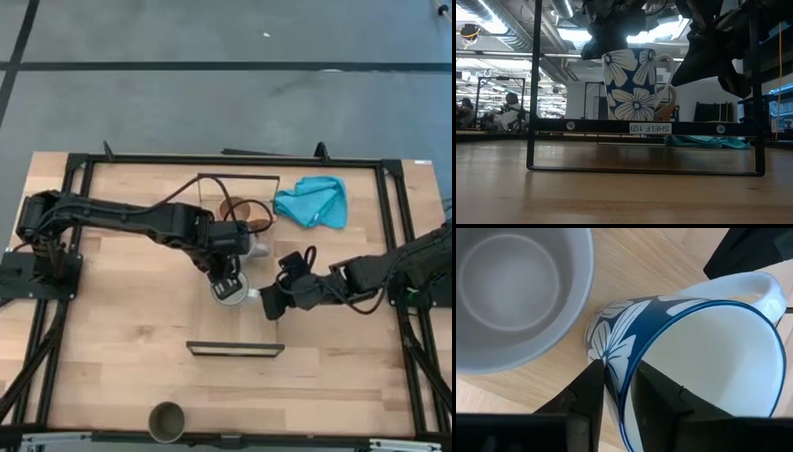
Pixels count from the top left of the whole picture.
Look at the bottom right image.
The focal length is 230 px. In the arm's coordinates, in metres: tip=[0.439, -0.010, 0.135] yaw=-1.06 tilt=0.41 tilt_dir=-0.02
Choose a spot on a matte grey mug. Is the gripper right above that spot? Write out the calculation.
Matte grey mug: pixel (478, 276)
Going straight down, the gripper lands at: (614, 367)
Offset right in the picture ≈ -0.084 m
Offset up in the picture ≈ 0.061 m
Picture right, in the arm's axes = (cos(yaw), sin(yaw)) = (cos(-1.06), sin(-1.06)) = (0.489, -0.872)
Picture up, in the arm's axes = (-sin(yaw), cos(yaw)) = (0.872, 0.489)
Move = offset right × picture right + offset up × picture up = -0.084 × (0.489, -0.872) + 0.061 × (0.872, 0.489) = (0.012, 0.103) m
New position = tip + move = (0.439, -0.010) + (0.012, 0.103) = (0.451, 0.093) m
Distance to move = √(0.012² + 0.103²) = 0.104 m
Lined up (within 0.02 m)? 0.104 ≥ 0.02, so no
